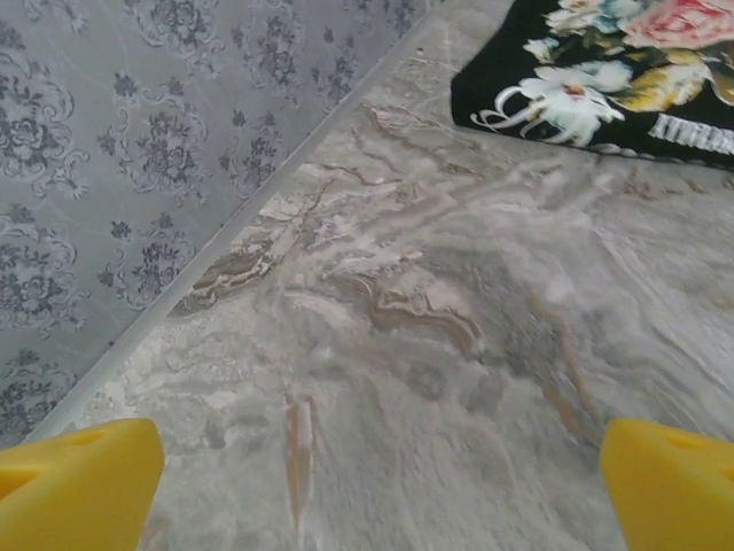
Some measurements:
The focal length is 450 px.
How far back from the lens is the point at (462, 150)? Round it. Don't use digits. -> Twenty-eight centimetres.
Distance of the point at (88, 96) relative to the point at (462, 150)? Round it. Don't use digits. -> Twenty-one centimetres.
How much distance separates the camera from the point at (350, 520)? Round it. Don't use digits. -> Seventeen centimetres.
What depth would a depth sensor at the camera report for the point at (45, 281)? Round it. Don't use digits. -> Twenty-five centimetres.
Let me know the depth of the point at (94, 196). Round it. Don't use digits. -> Twenty-six centimetres.
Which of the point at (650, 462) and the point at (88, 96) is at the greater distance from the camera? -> The point at (88, 96).
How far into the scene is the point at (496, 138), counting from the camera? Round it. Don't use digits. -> Twenty-eight centimetres.
